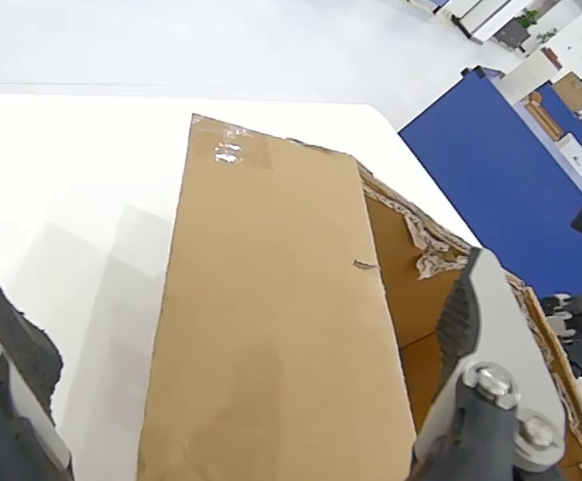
<question>Pixel (263,91) and pixel (12,130): distance (centimetres)?</question>
<answer>193.6 cm</answer>
<question>Is pixel (149,188) nearer the camera than pixel (133,442), or is it the reverse?</question>
<answer>Pixel (133,442)</answer>
<question>Give me the range from the camera to pixel (149,313). (Unit: centimetres)</question>
<answer>33.9 cm</answer>
<question>Estimate how far from the lens pixel (12,130) is. (Unit: centimetres)</question>
<answer>33.4 cm</answer>
<question>In the actual world, pixel (78,455) is how far from pixel (133,442) (centimetres)?</question>
<answer>3.6 cm</answer>
<question>Roughly how much farther back than pixel (78,455) is pixel (437,23) (centimetres)?</question>
<answer>581.2 cm</answer>
<question>What depth does the camera see pixel (263,91) at (centimetres)?</question>
<answer>216.7 cm</answer>
